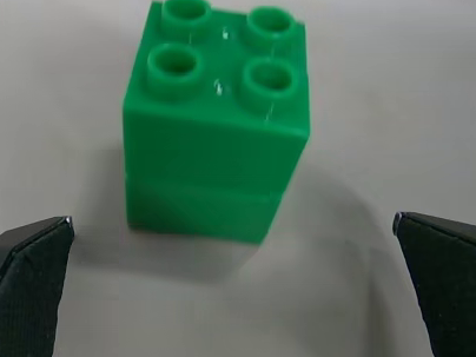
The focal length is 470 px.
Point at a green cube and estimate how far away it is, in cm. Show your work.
Position in the image: (216, 103)
Edge pixels: (128, 86), (308, 128)
Span in the image = sqrt((308 - 128)^2 + (128 - 86)^2) = 185 px
Physical span ≈ 3.1 cm
Distance = focal length * physical span / span in the image = 470 * 3.1 / 185 = 7.9 cm
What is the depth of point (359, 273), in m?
0.101
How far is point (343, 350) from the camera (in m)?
0.091
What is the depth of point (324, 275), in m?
0.100
